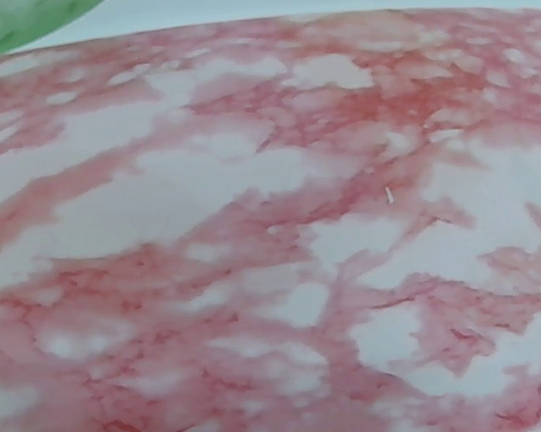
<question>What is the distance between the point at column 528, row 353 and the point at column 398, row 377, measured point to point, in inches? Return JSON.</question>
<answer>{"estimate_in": 2.2}</answer>
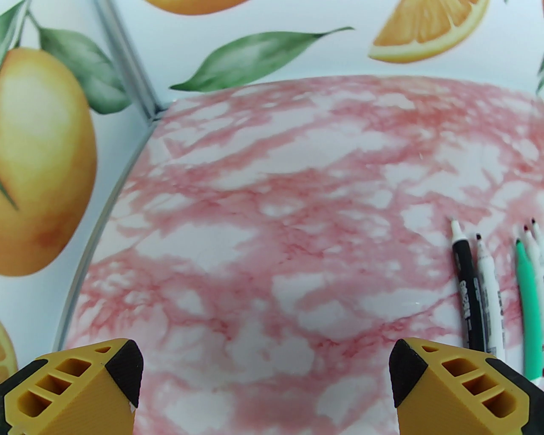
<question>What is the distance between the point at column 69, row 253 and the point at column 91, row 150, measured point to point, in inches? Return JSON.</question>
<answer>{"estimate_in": 5.9}</answer>
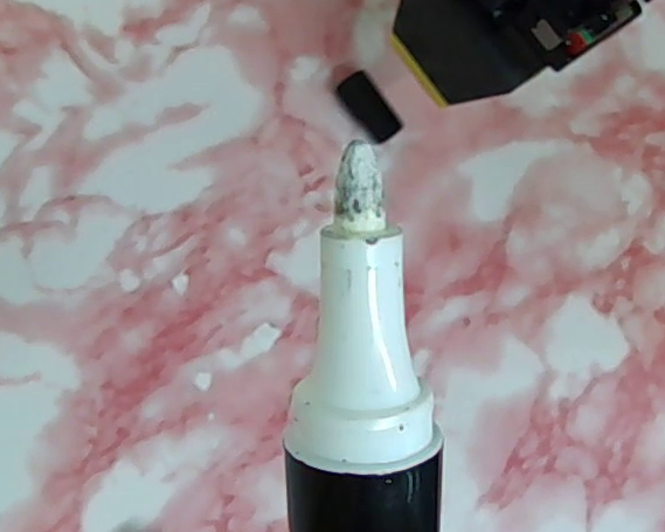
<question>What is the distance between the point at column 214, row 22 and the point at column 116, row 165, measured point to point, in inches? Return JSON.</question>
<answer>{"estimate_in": 3.2}</answer>
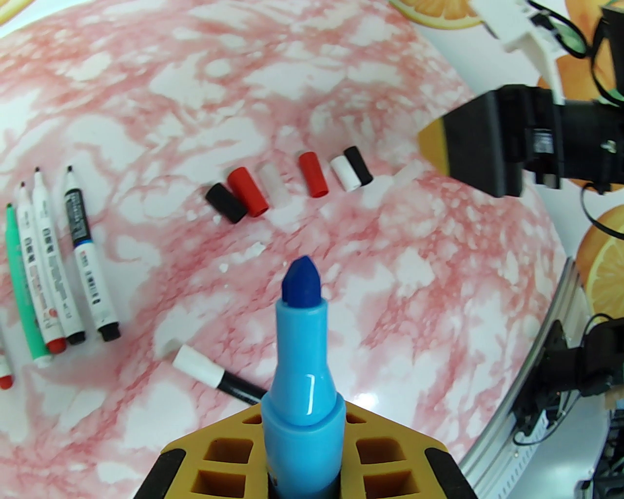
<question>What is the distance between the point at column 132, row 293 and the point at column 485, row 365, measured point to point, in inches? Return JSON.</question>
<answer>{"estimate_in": 13.5}</answer>
